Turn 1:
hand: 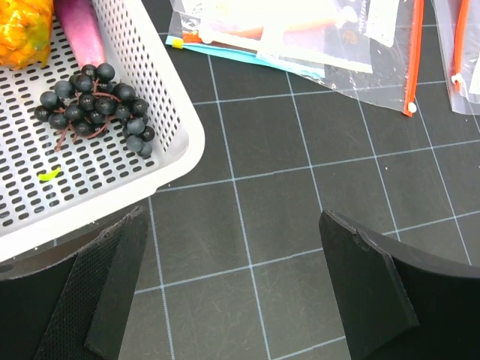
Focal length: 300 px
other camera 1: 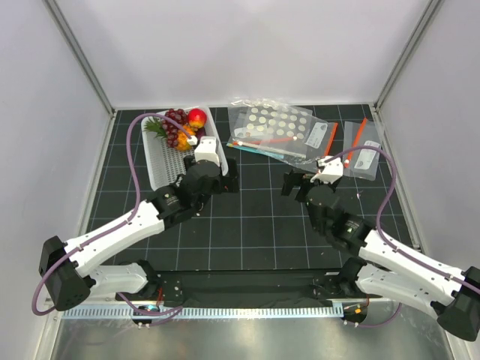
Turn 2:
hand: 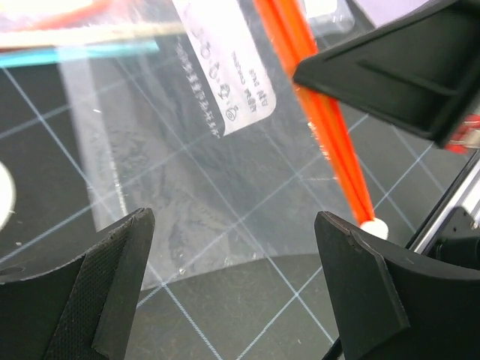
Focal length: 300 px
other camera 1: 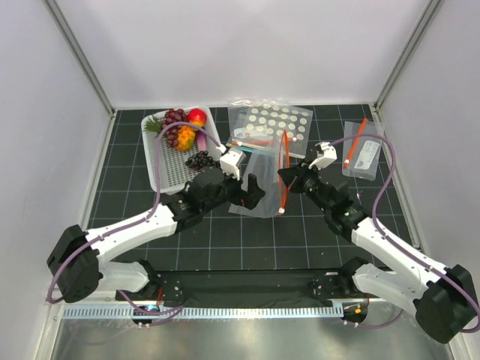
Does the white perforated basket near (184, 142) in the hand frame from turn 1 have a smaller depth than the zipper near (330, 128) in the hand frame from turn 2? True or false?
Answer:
false
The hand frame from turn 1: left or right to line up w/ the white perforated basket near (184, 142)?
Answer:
left
